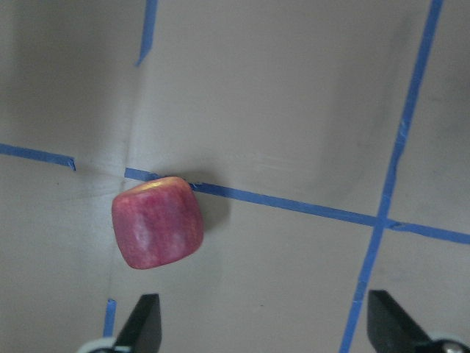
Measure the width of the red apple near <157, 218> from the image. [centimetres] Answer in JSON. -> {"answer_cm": 7.3}
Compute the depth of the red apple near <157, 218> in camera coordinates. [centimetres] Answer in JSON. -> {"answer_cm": 28.3}
